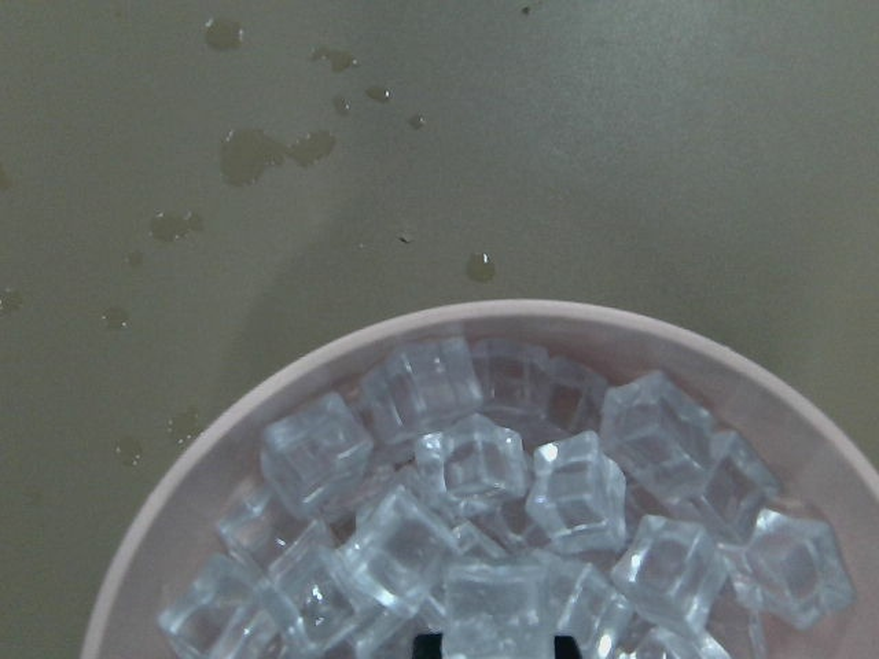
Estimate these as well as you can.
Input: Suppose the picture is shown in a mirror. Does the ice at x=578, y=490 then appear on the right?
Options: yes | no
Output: no
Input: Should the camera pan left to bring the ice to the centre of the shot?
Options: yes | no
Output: no
